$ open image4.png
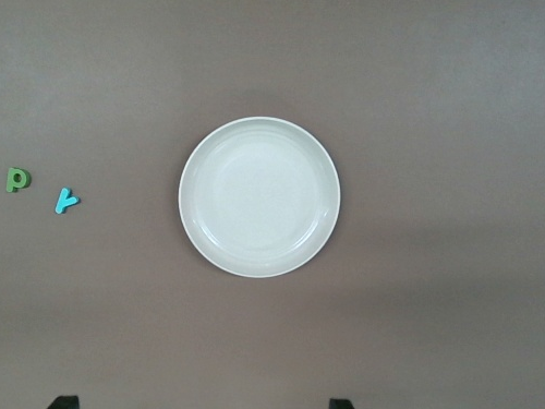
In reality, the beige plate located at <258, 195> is 0.20 m wide.
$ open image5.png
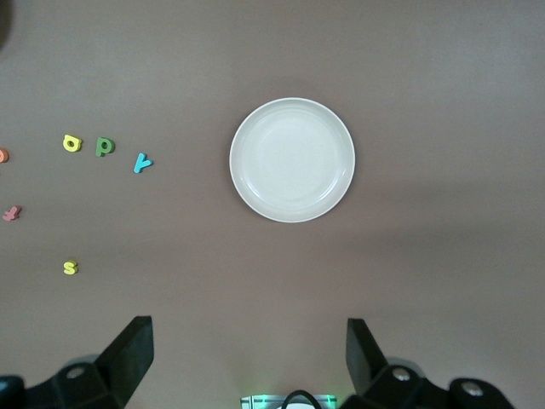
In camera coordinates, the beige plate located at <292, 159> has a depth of 0.54 m.
